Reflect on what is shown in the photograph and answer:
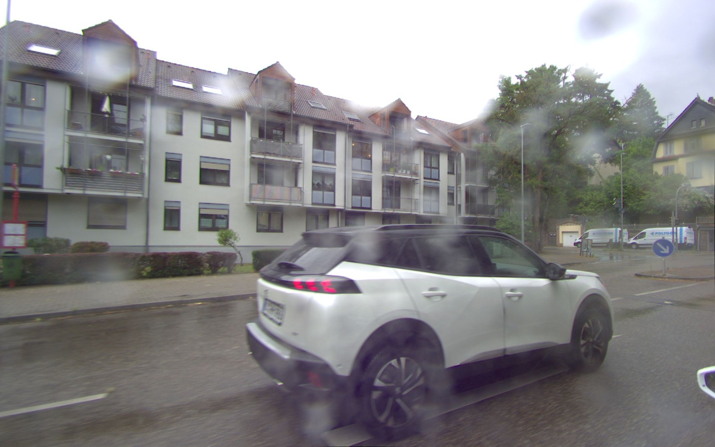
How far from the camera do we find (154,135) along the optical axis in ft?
68.2

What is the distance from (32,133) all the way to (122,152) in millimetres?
3769

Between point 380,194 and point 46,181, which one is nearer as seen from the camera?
point 46,181

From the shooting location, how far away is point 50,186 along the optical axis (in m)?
17.7

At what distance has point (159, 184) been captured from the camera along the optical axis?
20882 millimetres

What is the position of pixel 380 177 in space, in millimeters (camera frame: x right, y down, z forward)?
(1632, -3780, 29293)

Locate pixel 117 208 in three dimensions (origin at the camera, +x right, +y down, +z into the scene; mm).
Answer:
(-13200, -923, 19952)

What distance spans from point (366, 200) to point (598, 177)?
4901 centimetres

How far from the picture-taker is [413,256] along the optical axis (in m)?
2.91

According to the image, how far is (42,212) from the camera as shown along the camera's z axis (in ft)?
60.4

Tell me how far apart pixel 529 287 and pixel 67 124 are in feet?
72.8

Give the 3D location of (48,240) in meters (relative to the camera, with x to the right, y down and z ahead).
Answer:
(-14.39, 0.63, 16.94)

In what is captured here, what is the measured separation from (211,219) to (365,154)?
471 inches

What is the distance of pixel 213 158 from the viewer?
2236 centimetres

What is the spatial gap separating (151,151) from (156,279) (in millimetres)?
12050

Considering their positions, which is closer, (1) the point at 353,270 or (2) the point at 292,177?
(1) the point at 353,270

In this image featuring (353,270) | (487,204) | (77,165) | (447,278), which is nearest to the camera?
(353,270)

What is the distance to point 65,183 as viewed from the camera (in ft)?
58.0

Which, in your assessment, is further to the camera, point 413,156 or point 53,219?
point 413,156

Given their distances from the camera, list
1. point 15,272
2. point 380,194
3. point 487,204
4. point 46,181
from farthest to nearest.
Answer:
point 487,204
point 380,194
point 46,181
point 15,272

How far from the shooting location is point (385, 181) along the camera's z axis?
97.7ft

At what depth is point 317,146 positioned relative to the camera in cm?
2471

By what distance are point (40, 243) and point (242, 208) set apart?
32.2 ft
